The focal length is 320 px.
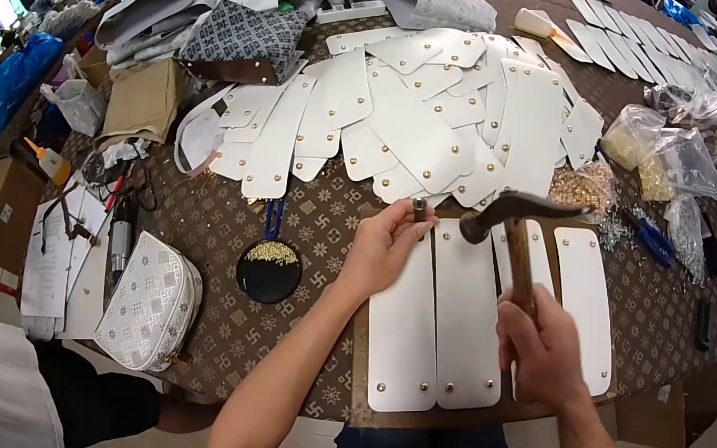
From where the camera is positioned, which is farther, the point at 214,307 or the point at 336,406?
the point at 214,307

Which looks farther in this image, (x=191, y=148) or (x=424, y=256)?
(x=191, y=148)

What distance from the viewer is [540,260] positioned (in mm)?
425

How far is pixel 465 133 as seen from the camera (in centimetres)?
44.0

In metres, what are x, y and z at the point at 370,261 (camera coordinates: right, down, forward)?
(0.014, 0.045, 0.380)

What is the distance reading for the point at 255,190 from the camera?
519 millimetres

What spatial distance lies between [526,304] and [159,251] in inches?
18.38

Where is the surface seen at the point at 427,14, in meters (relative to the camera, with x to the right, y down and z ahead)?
(0.149, -0.478, 0.612)

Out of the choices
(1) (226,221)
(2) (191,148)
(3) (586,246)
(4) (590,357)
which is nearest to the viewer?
(4) (590,357)

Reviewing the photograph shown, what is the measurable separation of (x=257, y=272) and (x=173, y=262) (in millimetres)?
129

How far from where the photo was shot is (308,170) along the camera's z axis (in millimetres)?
531

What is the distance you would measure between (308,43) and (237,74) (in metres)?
0.204

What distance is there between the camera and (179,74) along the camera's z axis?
0.576 meters

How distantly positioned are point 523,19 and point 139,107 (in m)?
0.979

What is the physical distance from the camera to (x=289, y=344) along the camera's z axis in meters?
0.350

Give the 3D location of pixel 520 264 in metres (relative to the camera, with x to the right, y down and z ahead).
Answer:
(0.146, 0.038, 0.264)

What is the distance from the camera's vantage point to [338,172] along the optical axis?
20.92 inches

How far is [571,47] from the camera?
662 mm

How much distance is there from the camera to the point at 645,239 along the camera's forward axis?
1.370ft

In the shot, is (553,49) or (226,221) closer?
(226,221)

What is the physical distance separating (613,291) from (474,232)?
329 millimetres

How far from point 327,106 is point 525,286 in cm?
42.6

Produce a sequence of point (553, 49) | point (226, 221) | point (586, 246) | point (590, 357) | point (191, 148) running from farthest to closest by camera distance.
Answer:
point (553, 49) → point (191, 148) → point (226, 221) → point (586, 246) → point (590, 357)
